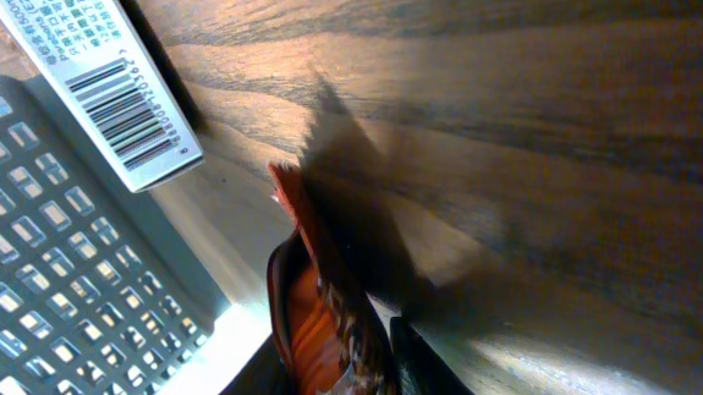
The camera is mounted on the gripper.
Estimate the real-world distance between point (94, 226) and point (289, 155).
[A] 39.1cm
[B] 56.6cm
A
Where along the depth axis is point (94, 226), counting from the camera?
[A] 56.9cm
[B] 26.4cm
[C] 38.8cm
C
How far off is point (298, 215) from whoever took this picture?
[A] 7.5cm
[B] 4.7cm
A
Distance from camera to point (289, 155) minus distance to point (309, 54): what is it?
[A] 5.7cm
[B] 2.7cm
B
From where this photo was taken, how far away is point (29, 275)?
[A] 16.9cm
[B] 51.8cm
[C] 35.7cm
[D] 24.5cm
C
